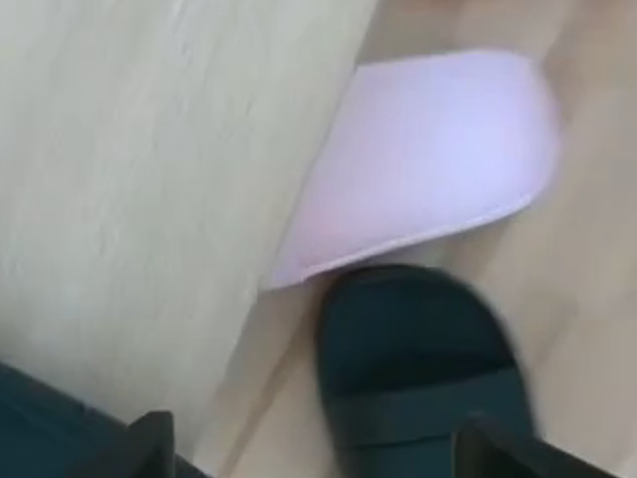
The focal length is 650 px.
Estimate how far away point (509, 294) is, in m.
0.326
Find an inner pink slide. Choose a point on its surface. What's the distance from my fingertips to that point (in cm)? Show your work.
Where the fingertips would meet: pixel (322, 447), depth: about 11.0 cm
Inner pink slide: pixel (443, 147), depth: about 29.4 cm
Ahead = object depth - fingertip depth = 29.4 - 11.0 = 18.4 cm
Right of the fingertips: about 7.2 cm
Down from the fingertips: about -10.3 cm
Distance = sqrt(ahead^2 + right^2 + down^2) = sqrt(18.4^2 + 7.2^2 + (-10.3)^2) = 22.3 cm
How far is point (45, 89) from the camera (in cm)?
16.2
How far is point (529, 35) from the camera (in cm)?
31.6
